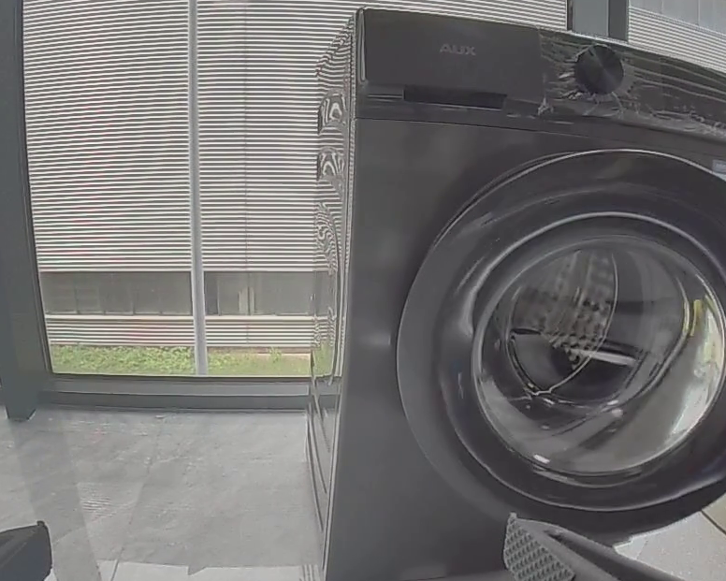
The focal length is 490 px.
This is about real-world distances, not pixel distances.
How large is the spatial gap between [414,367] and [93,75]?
100.8cm

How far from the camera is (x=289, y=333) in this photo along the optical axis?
4.168 ft

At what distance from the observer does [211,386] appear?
4.038 ft

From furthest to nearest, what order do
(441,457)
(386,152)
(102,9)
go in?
(102,9) → (441,457) → (386,152)

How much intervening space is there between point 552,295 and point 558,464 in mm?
270

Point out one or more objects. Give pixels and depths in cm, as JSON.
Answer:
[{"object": "slatted grey building", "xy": [269, 53], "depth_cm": 105.7}, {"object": "lamp post", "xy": [191, 109], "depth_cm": 105.0}]

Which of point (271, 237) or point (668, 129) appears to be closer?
point (668, 129)

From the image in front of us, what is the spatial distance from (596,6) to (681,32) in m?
0.376

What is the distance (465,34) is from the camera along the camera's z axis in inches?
19.82

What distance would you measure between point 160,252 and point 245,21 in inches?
23.68

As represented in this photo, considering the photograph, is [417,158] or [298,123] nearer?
[417,158]

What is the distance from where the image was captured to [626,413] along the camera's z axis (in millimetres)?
723

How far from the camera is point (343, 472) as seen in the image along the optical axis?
0.646m

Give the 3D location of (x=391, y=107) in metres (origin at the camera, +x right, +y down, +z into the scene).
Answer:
(0.035, -0.197, 0.509)

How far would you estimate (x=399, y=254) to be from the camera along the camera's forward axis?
56.7 centimetres

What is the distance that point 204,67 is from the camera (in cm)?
103.6

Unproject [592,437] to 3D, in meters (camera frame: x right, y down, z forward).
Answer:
(0.361, 0.224, 0.723)

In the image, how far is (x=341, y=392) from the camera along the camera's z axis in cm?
61.0
